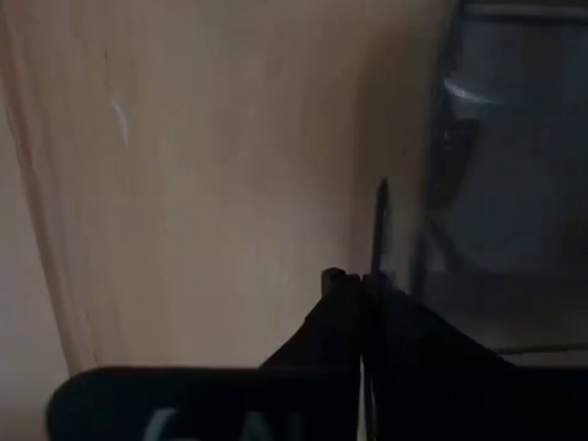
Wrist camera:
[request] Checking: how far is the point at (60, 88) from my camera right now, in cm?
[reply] 13.6
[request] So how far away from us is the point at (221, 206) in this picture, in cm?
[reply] 15.3
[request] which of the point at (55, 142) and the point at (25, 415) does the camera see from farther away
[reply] point at (25, 415)
